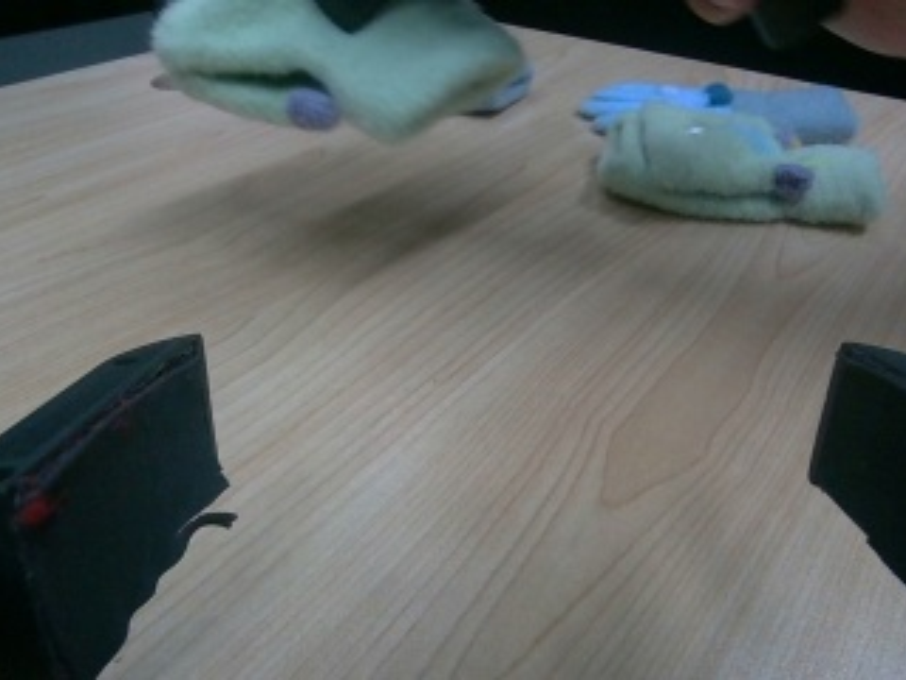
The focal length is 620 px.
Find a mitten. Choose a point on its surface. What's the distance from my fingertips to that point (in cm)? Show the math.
Where the fingertips would meet: at (508, 381), depth ~ 11.4 cm
Mitten: at (700, 162), depth ~ 24.8 cm
Forward = object depth - fingertip depth = 24.8 - 11.4 = 13.4 cm
Right of the fingertips ~ 9.0 cm
Down from the fingertips ~ -8.0 cm
Distance = sqrt(forward**2 + right**2 + down**2) = sqrt(13.4**2 + 9.0**2 + (-8.0)**2) = 18.0 cm
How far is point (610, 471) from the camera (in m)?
0.158
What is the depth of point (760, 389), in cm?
18.1
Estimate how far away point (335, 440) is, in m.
0.166
